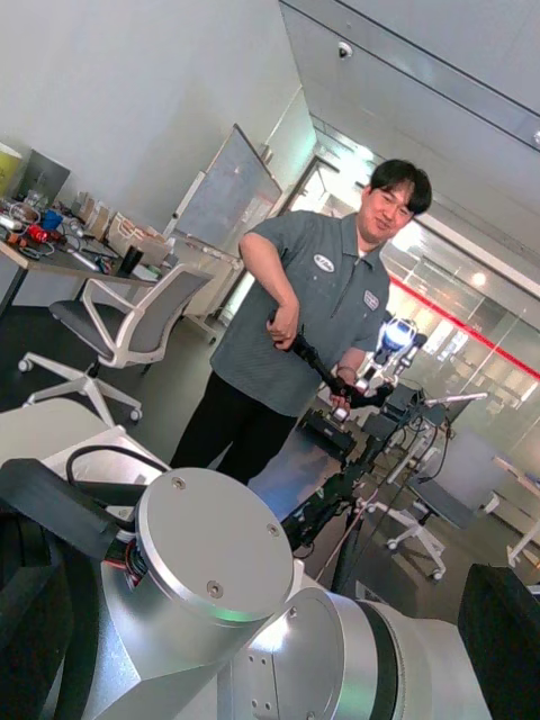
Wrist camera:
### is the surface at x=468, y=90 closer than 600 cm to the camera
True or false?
True.

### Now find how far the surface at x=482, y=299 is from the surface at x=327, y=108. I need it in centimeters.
A straight line from the surface at x=327, y=108 to the surface at x=482, y=299 would be 259.6 cm long.

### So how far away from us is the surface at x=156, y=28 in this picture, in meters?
The range from the camera to the surface at x=156, y=28 is 2.415 m.

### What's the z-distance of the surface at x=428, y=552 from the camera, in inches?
The camera is separated from the surface at x=428, y=552 by 129.6 in.

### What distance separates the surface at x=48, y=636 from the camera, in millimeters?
Along the camera's viewing axis, the surface at x=48, y=636 is 91 mm out.

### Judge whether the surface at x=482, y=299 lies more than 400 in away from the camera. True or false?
False.

